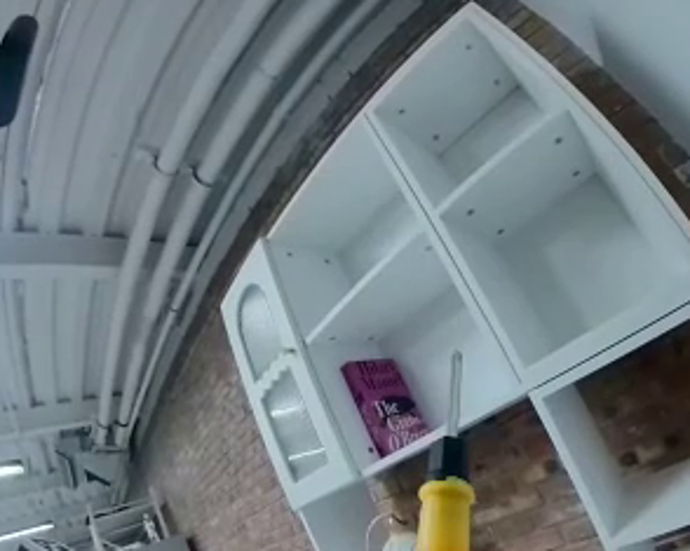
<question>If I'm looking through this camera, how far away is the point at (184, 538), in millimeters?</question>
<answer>Looks like 2290 millimeters.</answer>
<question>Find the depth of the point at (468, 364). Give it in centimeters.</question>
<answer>Approximately 76.9 centimeters.</answer>
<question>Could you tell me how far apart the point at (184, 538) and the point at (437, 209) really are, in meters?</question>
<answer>Around 3.065 meters, point to point.</answer>
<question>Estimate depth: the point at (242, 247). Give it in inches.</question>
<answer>71.3 inches, roughly.</answer>
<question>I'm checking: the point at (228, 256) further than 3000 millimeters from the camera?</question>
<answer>no</answer>
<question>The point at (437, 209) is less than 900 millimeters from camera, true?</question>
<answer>yes</answer>
